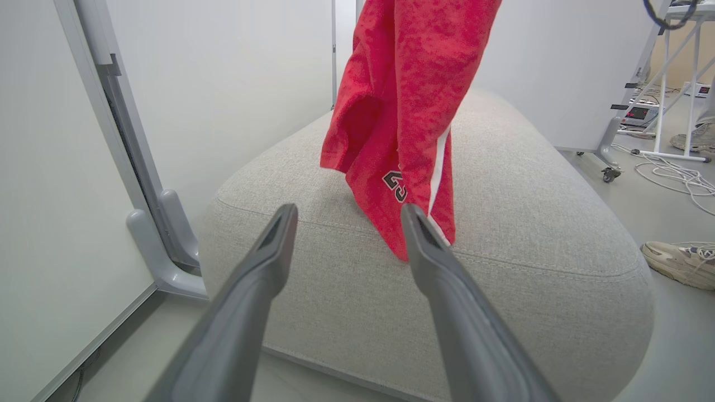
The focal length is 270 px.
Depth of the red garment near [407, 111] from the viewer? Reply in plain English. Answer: The range from the camera to the red garment near [407, 111] is 17.6 centimeters.
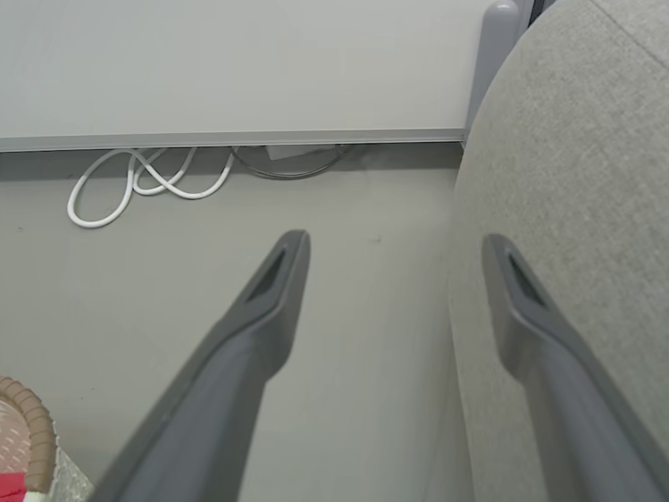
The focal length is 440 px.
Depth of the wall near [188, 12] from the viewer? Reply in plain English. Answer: The range from the camera to the wall near [188, 12] is 45.4 centimeters.
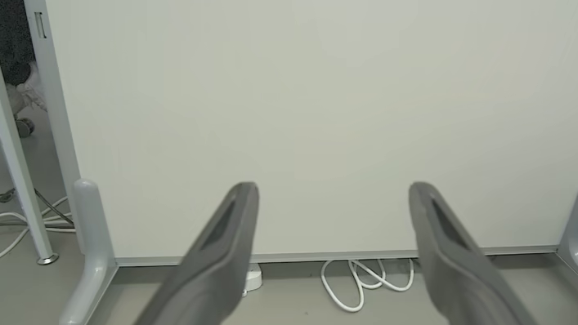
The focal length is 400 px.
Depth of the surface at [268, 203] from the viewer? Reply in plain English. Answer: The range from the camera to the surface at [268, 203] is 73.3 centimeters.
